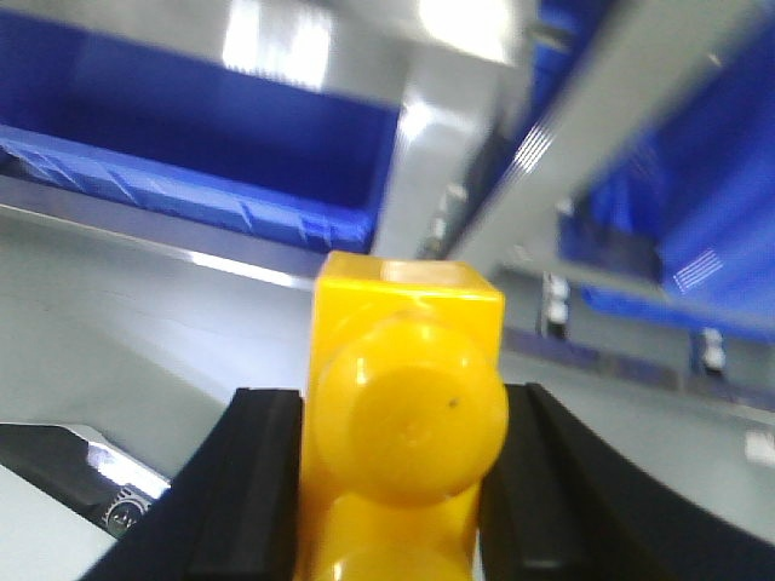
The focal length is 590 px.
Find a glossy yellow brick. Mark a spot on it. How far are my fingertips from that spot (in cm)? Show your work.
Where the fingertips would meet: pixel (393, 420), depth ≈ 12.0 cm
Glossy yellow brick: pixel (406, 413), depth ≈ 8.4 cm
Ahead = object depth - fingertip depth = 8.4 - 12.0 = -3.6 cm
Right of the fingertips ≈ 0.2 cm
Down from the fingertips ≈ -1.0 cm
Distance = sqrt(ahead^2 + right^2 + down^2) = sqrt((-3.6)^2 + 0.2^2 + (-1.0)^2) = 3.7 cm
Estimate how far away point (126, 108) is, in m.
0.85
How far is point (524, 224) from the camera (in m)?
0.36
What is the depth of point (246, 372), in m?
1.04
